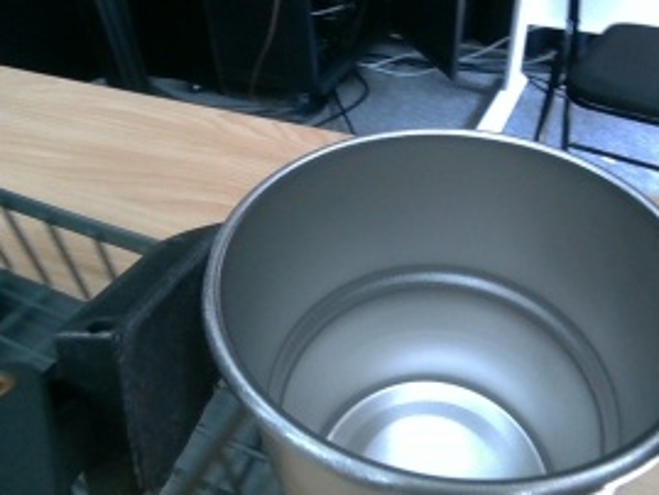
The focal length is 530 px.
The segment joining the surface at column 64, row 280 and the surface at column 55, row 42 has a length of 133.7cm.
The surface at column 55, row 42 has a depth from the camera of 143.9cm.
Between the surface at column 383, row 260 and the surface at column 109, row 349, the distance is 6.5cm.
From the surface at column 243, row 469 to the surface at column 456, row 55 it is 158.0cm.
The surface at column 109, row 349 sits 6.4cm from the camera.
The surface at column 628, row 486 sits 21.9cm from the camera.
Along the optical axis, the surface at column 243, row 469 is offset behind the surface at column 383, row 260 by 9.5cm.
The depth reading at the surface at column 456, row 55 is 157.6cm.
